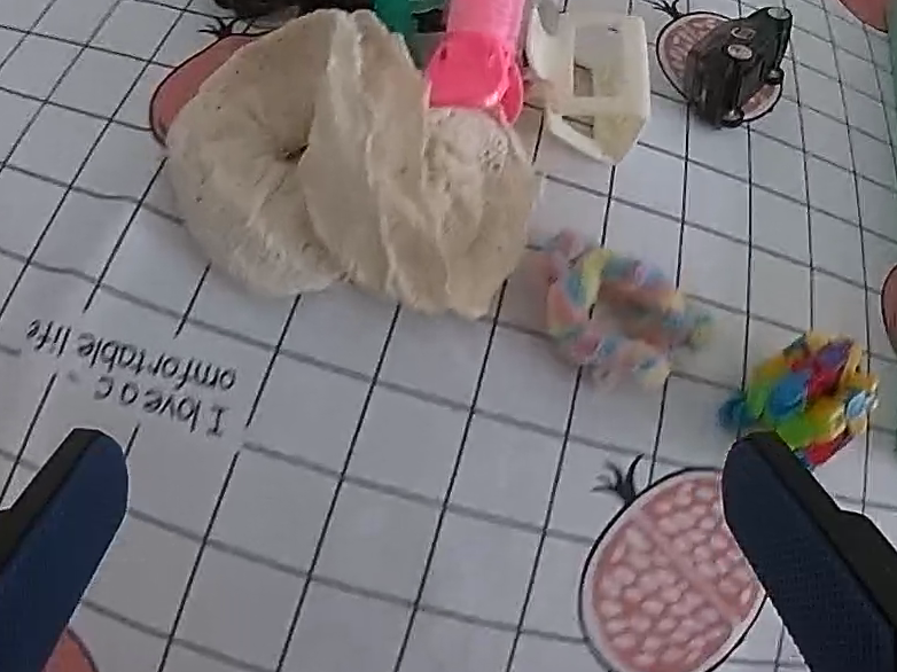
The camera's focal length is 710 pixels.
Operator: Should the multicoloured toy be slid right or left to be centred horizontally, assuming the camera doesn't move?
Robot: Left.
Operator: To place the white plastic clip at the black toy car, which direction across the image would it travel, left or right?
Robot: Right.
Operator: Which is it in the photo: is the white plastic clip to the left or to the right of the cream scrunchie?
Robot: Right.
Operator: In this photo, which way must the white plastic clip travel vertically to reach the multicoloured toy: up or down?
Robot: Down.
